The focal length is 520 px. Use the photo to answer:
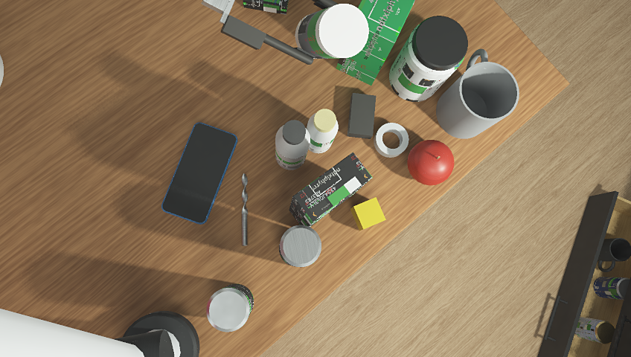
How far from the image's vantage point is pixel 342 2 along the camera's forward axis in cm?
85.4

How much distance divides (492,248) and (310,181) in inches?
41.69

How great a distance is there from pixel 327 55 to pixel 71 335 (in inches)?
14.96

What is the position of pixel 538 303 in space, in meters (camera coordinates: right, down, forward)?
(0.709, 0.396, 1.646)

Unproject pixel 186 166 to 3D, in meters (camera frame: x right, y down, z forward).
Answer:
(-0.195, -0.019, 0.782)

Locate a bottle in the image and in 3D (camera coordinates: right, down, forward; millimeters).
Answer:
(332, 32), at (19, -159, 562)

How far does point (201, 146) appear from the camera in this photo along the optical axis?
0.79 meters

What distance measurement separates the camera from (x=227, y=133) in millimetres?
795

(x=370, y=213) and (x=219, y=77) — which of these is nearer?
(x=370, y=213)

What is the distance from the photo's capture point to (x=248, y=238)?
0.77m

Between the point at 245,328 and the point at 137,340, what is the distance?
0.22 meters

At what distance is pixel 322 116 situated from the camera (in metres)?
0.70

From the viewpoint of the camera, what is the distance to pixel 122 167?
2.566 feet

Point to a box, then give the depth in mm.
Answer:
(379, 39), 679 mm

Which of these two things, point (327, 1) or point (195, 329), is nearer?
point (327, 1)

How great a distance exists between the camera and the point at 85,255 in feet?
2.48

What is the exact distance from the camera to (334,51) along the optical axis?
56.7 cm

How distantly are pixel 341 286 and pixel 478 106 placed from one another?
2.984ft

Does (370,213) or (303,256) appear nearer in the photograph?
(303,256)
